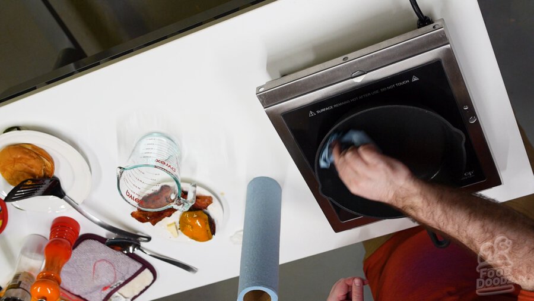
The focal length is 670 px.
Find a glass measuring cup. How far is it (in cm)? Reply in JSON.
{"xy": [154, 175], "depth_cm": 118.9}
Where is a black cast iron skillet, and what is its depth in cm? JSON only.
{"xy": [400, 144], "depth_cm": 110.3}
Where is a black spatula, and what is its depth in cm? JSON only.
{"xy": [59, 192], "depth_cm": 125.3}
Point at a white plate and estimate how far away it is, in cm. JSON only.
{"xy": [211, 210], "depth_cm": 131.4}
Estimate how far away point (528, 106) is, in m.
1.246
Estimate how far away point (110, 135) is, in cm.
121.7
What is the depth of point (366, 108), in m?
1.049
